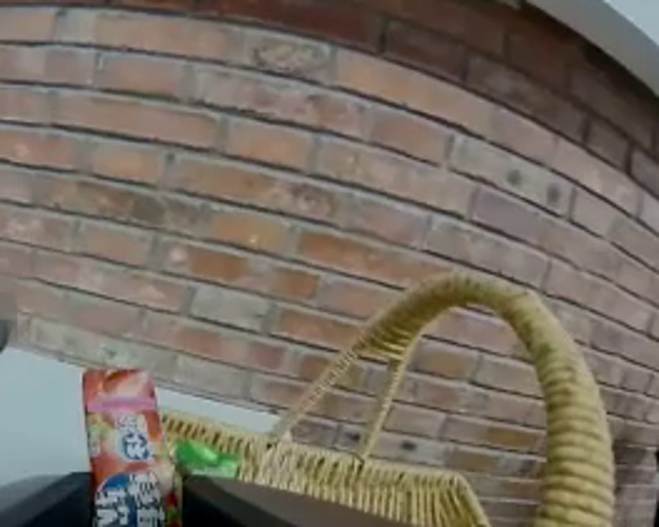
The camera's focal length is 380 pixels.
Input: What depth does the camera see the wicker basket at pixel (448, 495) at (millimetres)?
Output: 224
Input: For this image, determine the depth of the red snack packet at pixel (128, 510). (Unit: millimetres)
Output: 83
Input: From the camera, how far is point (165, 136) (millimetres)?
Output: 455
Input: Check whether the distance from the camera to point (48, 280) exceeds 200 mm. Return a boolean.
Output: true
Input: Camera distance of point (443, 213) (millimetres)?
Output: 588
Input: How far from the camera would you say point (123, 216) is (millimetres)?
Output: 461
